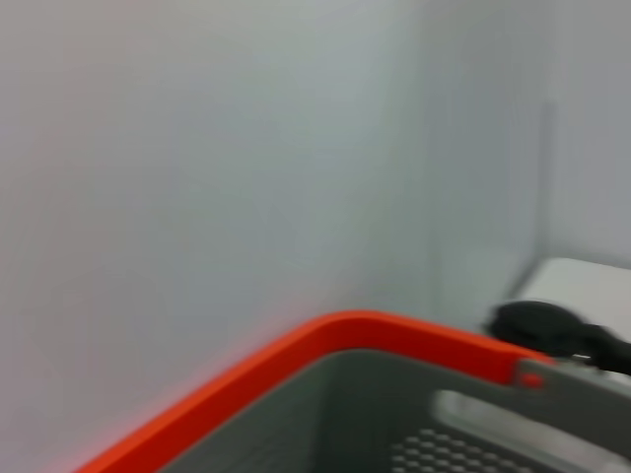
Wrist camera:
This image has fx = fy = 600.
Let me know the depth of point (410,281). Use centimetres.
Approx. 49.6 centimetres
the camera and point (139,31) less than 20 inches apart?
Yep
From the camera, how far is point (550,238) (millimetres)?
Approx. 852 millimetres
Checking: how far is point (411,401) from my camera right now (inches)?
Approx. 15.0 inches
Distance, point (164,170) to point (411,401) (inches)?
Approx. 8.4 inches
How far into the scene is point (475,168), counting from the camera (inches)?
Approx. 22.6 inches
